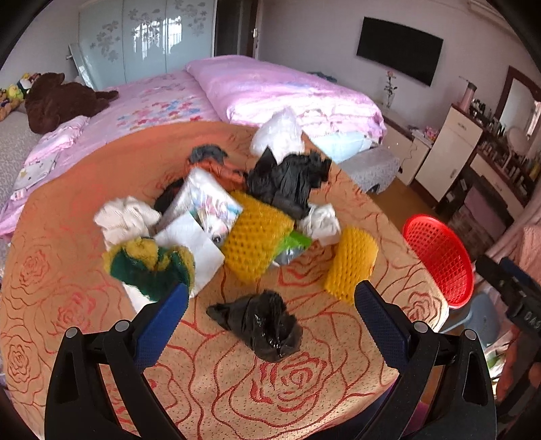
The distance of the green-yellow wad at (149,264) from the point at (344,251) is about 16 cm.
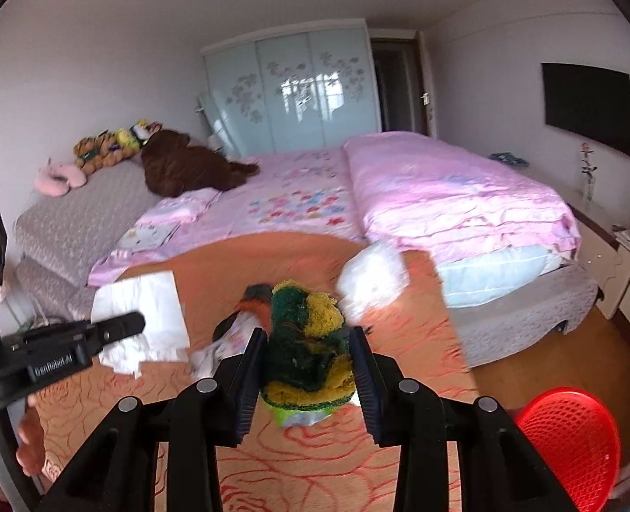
The distance of the point at (461,135) from the point at (490,117) is about 77 cm.
